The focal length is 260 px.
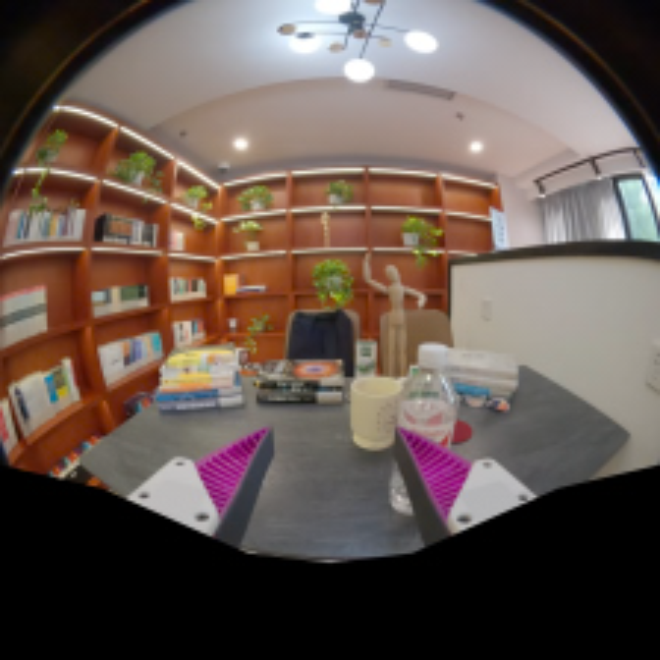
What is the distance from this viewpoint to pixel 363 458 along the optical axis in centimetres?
39.8

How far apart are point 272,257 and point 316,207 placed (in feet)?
2.36

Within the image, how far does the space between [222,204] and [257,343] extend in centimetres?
162.3

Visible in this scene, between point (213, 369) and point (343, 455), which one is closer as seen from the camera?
point (343, 455)

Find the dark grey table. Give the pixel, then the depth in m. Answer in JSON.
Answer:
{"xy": [296, 487], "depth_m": 0.329}

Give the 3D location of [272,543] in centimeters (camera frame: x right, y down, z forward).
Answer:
(-7.0, 25.7, 21.8)

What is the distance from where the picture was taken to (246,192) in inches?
92.25

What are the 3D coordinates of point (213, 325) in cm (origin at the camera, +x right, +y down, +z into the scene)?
(-134.5, -4.1, 275.0)

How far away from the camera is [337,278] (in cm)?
239.6

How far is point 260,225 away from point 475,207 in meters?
2.46

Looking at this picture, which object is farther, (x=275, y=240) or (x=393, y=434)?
(x=275, y=240)

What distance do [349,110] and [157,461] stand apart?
7.598 feet

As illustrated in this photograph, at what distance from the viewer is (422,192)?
2408mm

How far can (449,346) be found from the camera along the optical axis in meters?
1.27

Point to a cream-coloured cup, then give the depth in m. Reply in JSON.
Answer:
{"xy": [372, 411], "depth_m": 0.399}

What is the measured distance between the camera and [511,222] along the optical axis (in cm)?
215.2

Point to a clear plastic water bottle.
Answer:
(428, 405)

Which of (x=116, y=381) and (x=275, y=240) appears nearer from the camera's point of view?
(x=116, y=381)

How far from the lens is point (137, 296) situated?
1.52m

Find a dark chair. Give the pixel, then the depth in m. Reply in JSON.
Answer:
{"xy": [319, 340], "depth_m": 1.268}

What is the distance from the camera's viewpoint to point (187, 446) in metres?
0.41
